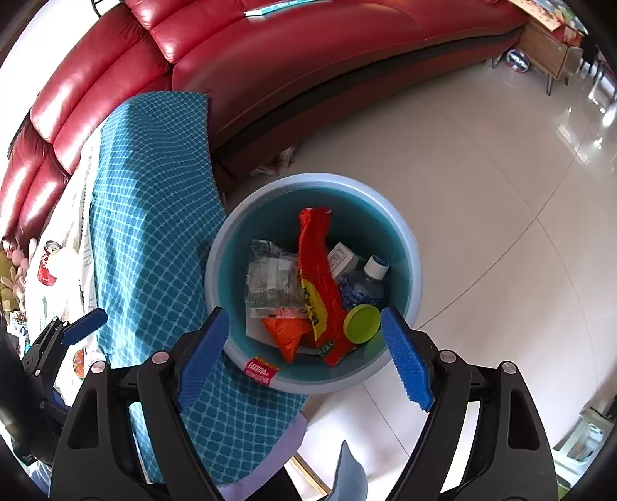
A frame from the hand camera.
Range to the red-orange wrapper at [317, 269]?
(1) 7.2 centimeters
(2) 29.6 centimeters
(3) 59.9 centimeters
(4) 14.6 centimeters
(2)

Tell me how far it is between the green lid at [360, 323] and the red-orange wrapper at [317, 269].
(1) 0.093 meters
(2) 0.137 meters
(1)

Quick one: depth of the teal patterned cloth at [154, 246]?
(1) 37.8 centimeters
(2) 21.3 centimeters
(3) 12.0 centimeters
(2)

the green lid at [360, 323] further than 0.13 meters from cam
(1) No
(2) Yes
(2)

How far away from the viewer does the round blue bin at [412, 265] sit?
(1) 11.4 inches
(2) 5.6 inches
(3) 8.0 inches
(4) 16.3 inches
(3)

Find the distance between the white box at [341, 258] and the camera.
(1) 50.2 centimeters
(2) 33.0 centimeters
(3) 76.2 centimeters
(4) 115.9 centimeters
(2)

